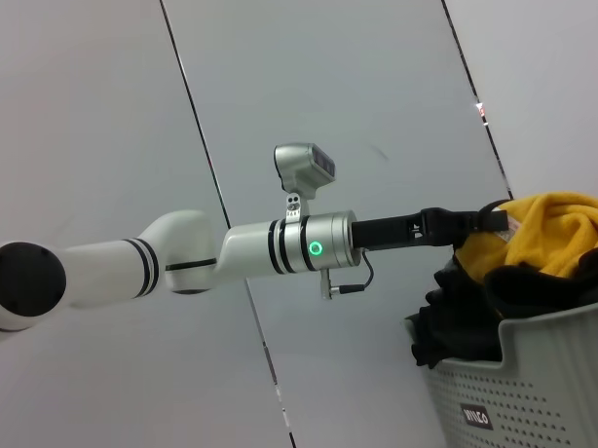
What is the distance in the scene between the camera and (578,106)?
684 mm

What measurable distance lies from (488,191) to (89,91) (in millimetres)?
548

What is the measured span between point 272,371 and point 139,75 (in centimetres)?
41.4

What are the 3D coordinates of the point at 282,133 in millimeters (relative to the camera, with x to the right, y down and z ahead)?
(-22, -121, 791)

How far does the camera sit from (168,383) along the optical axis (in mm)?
707

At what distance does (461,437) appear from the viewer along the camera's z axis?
58.9 cm

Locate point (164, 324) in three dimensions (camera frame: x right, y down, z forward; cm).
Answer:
(-16.3, 12.2, 71.8)

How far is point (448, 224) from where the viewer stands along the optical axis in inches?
20.51

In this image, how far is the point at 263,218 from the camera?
76.6 centimetres

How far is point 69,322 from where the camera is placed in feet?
2.292

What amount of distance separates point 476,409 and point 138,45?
593 millimetres

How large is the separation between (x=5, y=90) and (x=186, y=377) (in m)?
0.414

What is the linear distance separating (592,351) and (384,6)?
0.610 metres

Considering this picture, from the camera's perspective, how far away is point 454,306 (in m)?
0.592

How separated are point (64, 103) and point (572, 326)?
627 mm

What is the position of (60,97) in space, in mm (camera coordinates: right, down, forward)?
(-296, -157, 743)

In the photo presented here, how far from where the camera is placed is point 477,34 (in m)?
0.807

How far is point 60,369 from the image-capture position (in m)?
0.687
